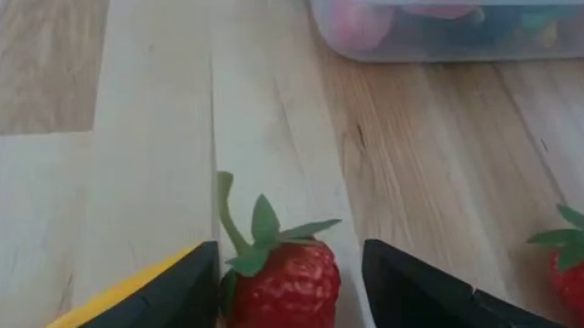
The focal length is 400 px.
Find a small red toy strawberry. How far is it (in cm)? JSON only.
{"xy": [281, 294], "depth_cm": 9.2}
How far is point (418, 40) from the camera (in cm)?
14.9
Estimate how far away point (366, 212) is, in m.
0.131
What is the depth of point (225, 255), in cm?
12.2
